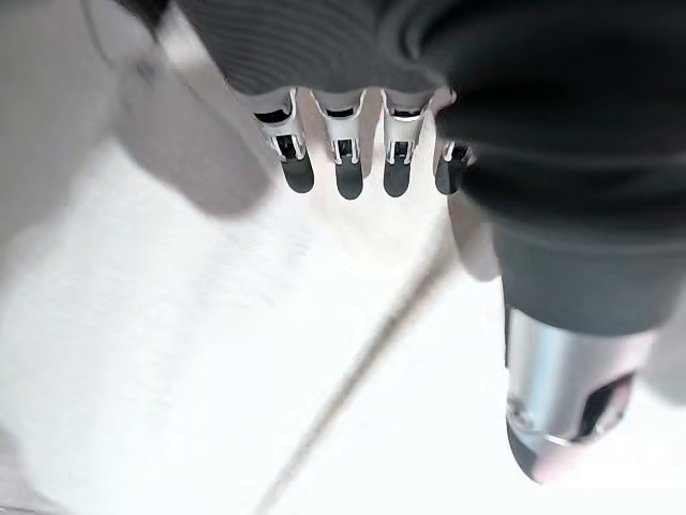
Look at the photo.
How far is the point at (249, 42) located from the point at (524, 16)? I need it in millimeters. Answer: 65 mm
How far is the point at (402, 25) located from the point at (303, 182)? I need it in millimeters. Answer: 130 mm
How far is the point at (419, 106) located from the point at (295, 76)? I need it in millimeters. Answer: 89 mm
How far is the point at (524, 16) from where the picture was taken? I need it in millimeters. Answer: 58 mm
Identify the one closer to the camera: the point at (295, 76) or the point at (402, 25). Answer: The point at (402, 25)
Would the point at (249, 42) be more than 200 mm from the camera in this shot? Answer: No
Is the point at (281, 72) nearer the camera than the point at (419, 106), or is it the reverse? Answer: The point at (281, 72)
Give me the range from the camera to the point at (303, 182). I need it in millimeters. Answer: 197 mm
